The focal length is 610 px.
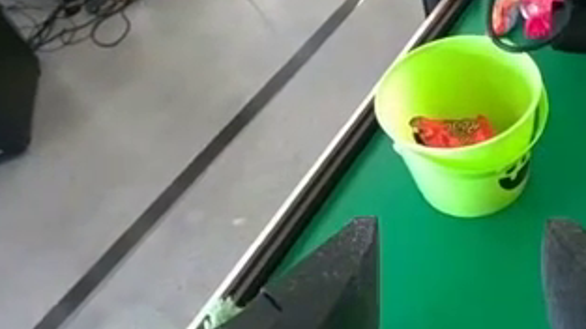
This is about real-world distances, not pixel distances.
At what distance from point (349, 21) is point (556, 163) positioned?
184.2 centimetres

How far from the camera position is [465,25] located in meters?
0.745

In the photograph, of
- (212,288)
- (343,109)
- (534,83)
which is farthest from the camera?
(343,109)

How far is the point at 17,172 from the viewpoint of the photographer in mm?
2341

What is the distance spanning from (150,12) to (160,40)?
10.12 inches

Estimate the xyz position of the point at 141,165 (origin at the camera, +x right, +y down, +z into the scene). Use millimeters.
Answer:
(-488, 1, 2143)

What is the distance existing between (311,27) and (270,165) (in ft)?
2.360

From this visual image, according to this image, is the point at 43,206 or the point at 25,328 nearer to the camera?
the point at 25,328

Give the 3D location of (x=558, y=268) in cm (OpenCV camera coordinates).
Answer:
(4.2, 1.7, 9.0)

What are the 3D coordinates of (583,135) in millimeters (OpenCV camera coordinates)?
(291, -28, 570)

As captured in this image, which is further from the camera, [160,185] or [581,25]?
[160,185]

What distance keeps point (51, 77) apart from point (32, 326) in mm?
1222

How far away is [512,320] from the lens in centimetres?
47.9

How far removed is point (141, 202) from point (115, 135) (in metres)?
0.398

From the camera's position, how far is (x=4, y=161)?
94.82 inches

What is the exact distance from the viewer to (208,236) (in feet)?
5.971

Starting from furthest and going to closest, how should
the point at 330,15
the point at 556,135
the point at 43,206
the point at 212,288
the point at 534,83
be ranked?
1. the point at 330,15
2. the point at 43,206
3. the point at 212,288
4. the point at 556,135
5. the point at 534,83

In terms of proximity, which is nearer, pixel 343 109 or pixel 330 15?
pixel 343 109

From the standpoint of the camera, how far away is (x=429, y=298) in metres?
0.520

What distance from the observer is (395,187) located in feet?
2.010

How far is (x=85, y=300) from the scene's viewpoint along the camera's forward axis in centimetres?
182.9

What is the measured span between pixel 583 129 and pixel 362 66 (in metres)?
1.559

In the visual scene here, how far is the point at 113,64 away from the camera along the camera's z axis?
264.2 cm
